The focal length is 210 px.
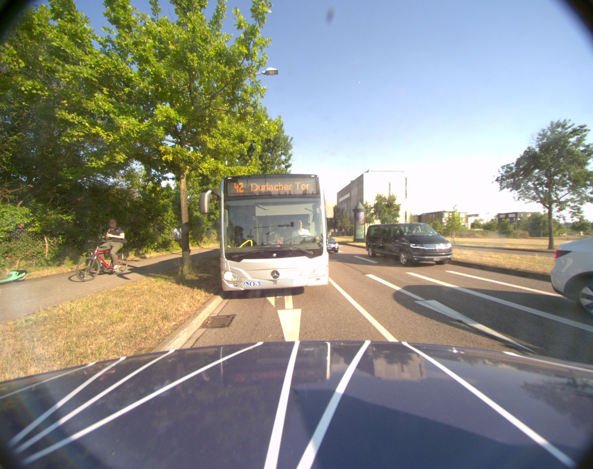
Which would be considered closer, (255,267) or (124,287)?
(255,267)

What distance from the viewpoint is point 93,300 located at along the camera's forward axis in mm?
4917

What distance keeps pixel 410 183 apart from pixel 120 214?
284 ft

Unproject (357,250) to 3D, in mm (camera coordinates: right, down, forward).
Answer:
(5176, 1194, 17955)

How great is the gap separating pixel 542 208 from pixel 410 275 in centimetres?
2217

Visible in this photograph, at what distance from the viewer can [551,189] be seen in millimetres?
18993

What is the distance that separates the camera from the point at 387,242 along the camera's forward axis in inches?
401

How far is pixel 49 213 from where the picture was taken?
7638mm

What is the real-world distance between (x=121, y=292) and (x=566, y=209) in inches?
1302

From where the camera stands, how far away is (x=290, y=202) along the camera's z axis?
15.4ft

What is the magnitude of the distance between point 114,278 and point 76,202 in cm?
495

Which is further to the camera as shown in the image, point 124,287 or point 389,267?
point 389,267

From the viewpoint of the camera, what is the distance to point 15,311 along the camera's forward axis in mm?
4205

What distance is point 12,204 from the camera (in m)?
6.75

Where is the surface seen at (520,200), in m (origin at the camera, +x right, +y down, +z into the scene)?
(22.37, -3.59, 20.89)

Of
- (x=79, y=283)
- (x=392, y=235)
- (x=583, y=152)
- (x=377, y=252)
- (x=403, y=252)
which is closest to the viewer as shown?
(x=79, y=283)

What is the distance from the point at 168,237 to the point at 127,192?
466 cm

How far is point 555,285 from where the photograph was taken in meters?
3.87

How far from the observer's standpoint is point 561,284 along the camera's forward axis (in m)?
3.72

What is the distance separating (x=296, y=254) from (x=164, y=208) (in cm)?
1109

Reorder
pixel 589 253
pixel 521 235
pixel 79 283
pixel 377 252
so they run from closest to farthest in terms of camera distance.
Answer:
pixel 589 253 → pixel 79 283 → pixel 377 252 → pixel 521 235

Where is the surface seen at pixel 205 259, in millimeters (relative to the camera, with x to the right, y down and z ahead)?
(-5370, 1343, 12166)

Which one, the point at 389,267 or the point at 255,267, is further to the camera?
the point at 389,267
